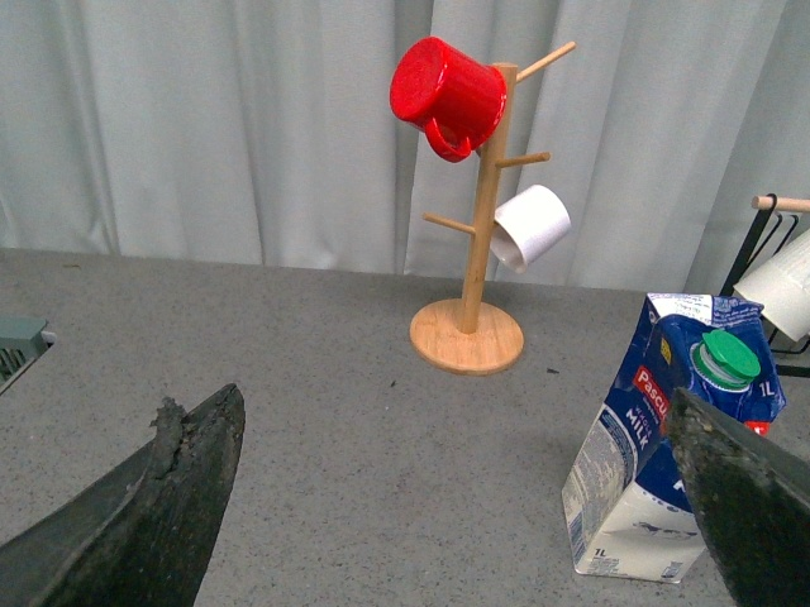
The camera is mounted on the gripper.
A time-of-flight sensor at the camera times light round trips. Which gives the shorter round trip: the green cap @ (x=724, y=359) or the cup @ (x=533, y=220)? the green cap
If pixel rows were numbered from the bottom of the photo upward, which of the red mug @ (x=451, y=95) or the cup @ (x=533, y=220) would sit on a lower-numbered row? the cup
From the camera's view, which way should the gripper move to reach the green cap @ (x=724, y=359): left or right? right
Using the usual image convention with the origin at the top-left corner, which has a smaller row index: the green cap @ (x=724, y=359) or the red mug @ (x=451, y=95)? the red mug
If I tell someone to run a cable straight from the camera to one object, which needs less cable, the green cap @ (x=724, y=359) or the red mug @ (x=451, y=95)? the green cap
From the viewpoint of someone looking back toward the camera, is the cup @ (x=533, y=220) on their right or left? left
